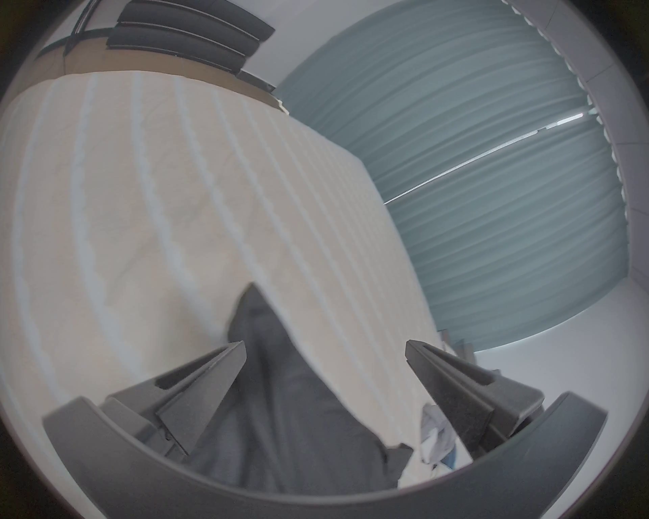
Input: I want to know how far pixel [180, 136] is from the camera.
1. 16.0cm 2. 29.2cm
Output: 1. 16.0cm
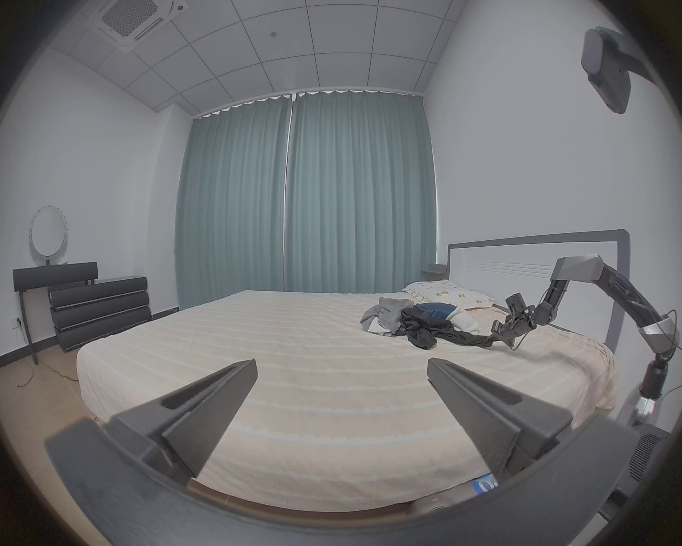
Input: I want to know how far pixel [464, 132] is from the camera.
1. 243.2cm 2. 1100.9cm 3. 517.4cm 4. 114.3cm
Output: 4. 114.3cm
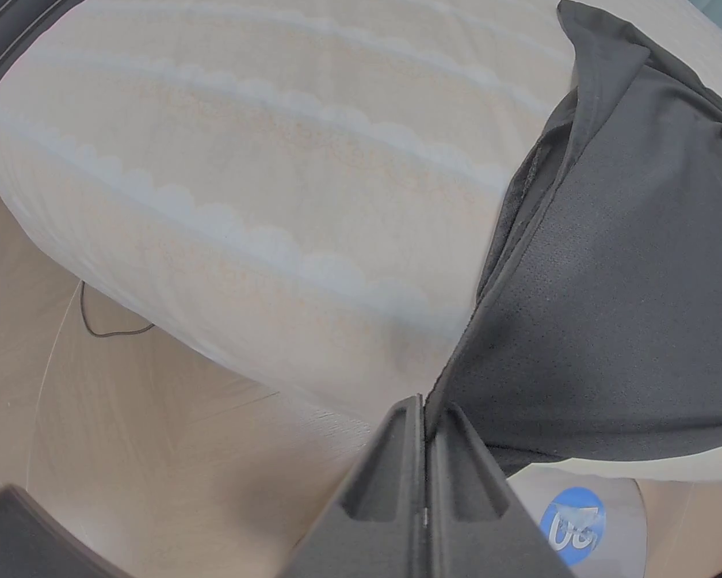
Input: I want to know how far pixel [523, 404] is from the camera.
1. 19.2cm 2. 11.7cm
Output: 2. 11.7cm
